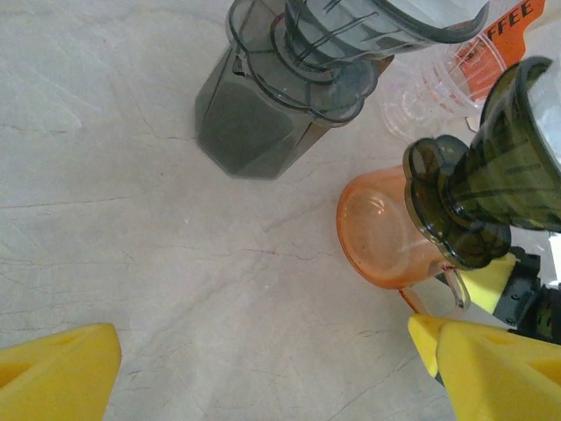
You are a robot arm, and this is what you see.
The camera sees the surface at <475, 360> at a depth of 0.077 meters.
From the viewpoint of this photo, the surface at <545, 153> is 0.135 meters away.
From the viewpoint of this photo, the surface at <285, 262> is 0.263 meters away.
The surface at <340, 368> is at a depth of 0.258 meters.
Out of the surface at <443, 281> and the surface at <436, 183>, closest to the camera is the surface at <436, 183>.
The surface at <507, 128> lies at roughly 0.147 meters from the camera.
The 3D distance between the surface at <340, 368> and the surface at <436, 183> comes to 0.151 meters.
